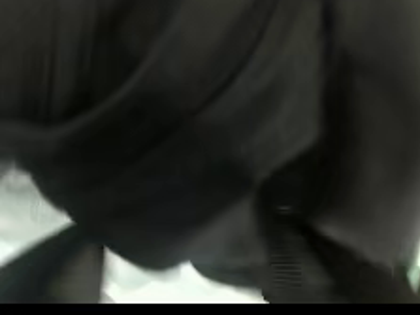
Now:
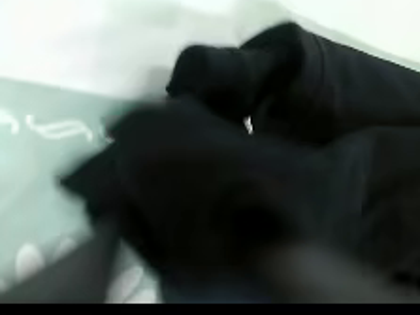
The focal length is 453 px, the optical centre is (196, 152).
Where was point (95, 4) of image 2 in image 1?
out of view
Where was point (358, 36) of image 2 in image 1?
out of view
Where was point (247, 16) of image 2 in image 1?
out of view
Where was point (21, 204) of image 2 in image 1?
out of view
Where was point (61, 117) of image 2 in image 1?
out of view
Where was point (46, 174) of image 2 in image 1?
out of view
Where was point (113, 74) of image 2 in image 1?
out of view
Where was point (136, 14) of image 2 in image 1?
out of view
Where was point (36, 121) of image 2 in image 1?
out of view
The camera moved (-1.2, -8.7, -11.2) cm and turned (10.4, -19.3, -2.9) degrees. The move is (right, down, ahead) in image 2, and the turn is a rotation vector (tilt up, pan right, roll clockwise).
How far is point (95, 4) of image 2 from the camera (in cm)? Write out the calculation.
In image 1: out of view, so can't triangulate
Depth ~ 21.5 cm
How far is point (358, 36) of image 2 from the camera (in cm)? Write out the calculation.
In image 1: out of view, so can't triangulate
Depth ~ 31.5 cm
